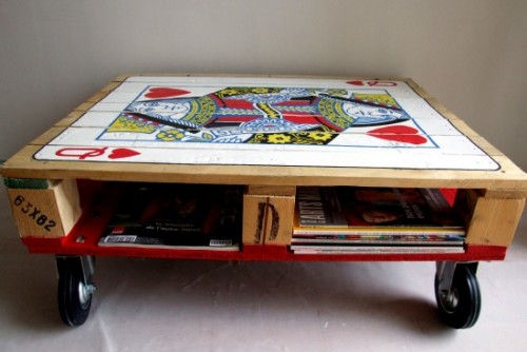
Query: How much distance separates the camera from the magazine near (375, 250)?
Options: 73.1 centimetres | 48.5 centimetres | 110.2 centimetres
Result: 110.2 centimetres
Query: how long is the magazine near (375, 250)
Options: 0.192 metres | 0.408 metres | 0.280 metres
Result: 0.280 metres
